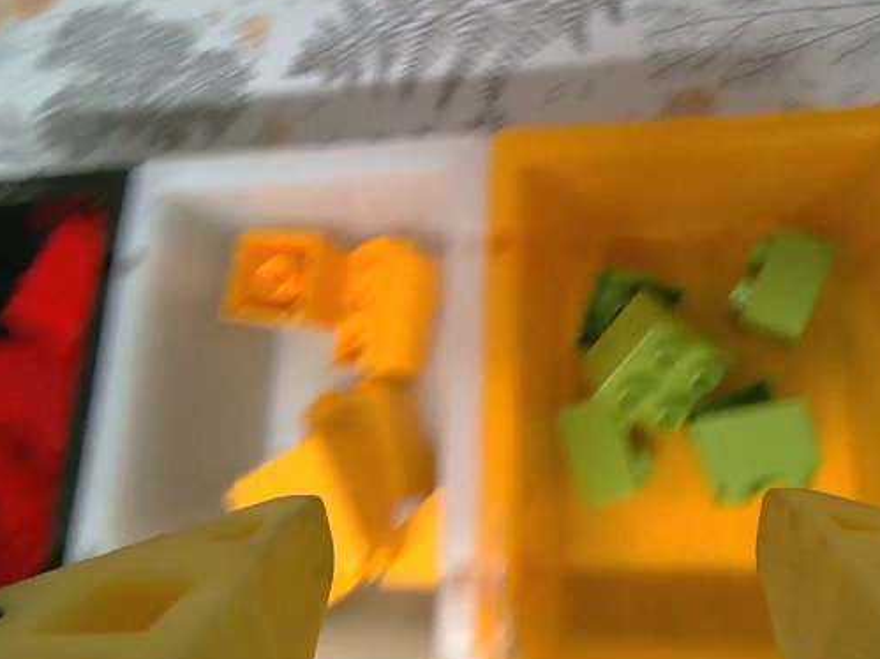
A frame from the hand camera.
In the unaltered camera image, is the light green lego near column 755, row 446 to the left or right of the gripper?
right
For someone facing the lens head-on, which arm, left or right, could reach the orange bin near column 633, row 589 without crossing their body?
left
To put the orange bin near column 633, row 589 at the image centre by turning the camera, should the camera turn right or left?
right
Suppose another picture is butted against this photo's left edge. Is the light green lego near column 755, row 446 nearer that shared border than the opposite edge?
no
